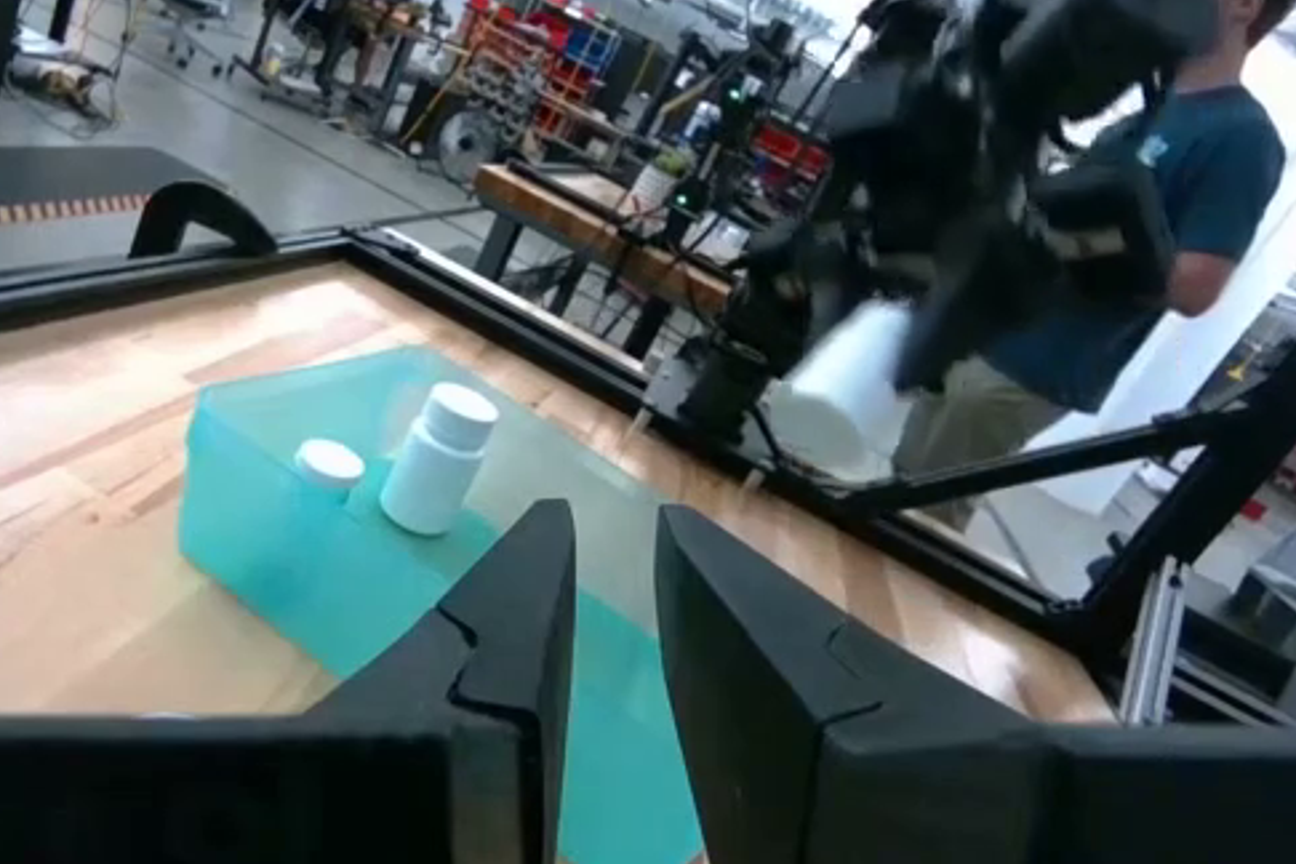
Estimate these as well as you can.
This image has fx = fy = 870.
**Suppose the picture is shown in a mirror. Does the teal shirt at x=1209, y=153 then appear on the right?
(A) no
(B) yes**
A

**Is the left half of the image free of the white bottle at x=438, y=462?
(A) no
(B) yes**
A

